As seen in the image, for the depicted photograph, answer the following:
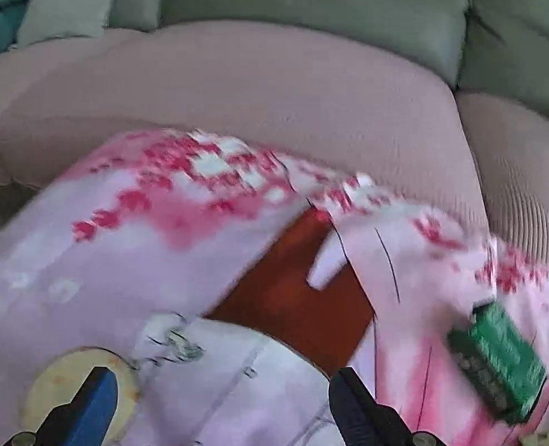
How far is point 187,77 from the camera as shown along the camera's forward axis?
17.73 inches

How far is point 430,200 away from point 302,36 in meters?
0.500

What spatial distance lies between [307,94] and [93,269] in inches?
13.52

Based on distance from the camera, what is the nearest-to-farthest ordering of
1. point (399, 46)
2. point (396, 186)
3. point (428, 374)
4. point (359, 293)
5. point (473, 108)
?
point (428, 374) < point (359, 293) < point (396, 186) < point (473, 108) < point (399, 46)

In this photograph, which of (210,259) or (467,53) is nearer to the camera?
(210,259)

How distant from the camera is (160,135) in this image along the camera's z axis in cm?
31.6

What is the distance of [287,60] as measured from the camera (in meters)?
0.517

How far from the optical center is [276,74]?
0.470 m

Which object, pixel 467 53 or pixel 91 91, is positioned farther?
pixel 467 53

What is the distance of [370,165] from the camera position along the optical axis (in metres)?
0.329

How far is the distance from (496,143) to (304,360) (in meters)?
0.503

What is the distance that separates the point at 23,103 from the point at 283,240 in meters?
0.563

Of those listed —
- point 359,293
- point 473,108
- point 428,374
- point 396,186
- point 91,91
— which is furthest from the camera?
point 473,108

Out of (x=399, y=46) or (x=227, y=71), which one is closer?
(x=227, y=71)

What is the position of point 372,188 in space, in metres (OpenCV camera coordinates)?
(0.083, -0.031, 0.282)

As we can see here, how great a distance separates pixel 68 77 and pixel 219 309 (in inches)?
22.05

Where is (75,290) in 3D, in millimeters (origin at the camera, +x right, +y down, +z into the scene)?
(-117, 37, 175)

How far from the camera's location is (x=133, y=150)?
0.287 m

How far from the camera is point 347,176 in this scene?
0.291m

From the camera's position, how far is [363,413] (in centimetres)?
8.5

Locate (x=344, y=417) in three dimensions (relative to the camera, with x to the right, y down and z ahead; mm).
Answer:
(25, 61, 97)

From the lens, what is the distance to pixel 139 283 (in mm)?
184

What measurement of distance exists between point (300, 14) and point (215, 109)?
49.3 centimetres
